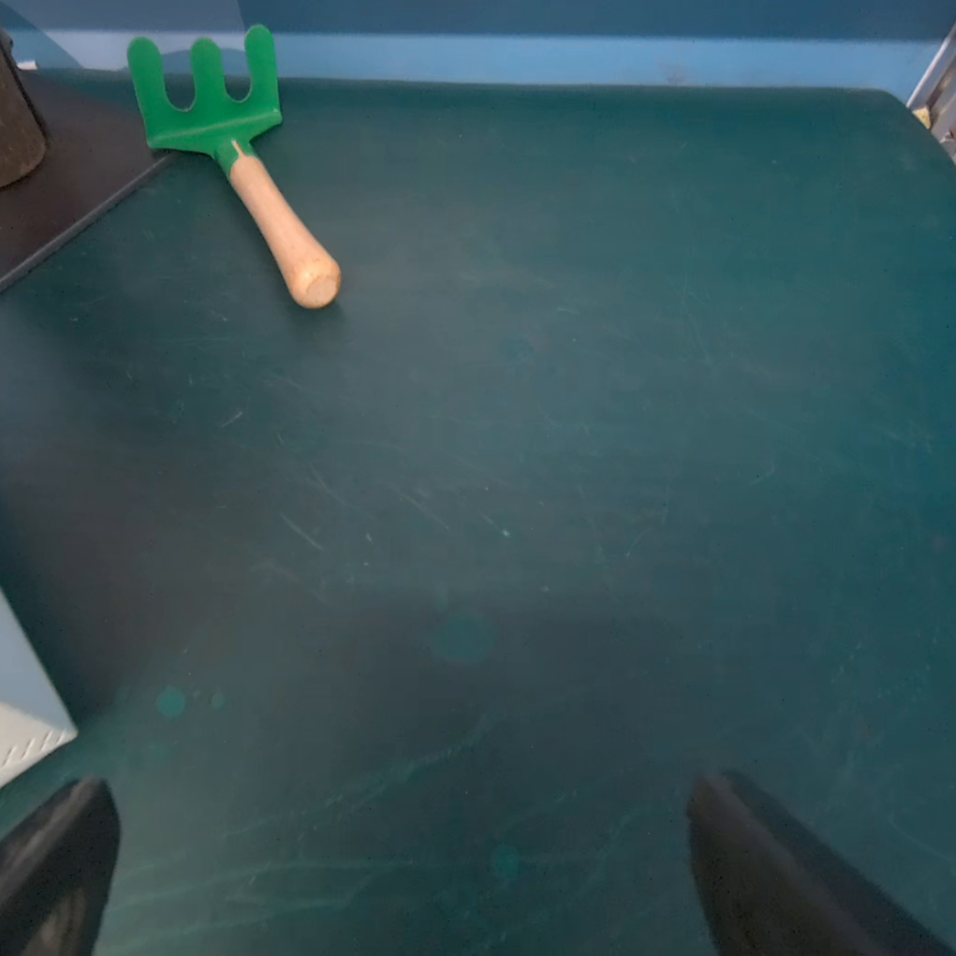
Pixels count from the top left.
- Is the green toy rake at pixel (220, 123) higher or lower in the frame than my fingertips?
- In the frame, the green toy rake at pixel (220, 123) appears higher than the fingertips.
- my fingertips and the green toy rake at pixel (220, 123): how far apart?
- Looks like 13.1 inches.
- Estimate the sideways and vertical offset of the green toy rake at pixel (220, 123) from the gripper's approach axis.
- Move 3.8 inches left and 3.8 inches up.
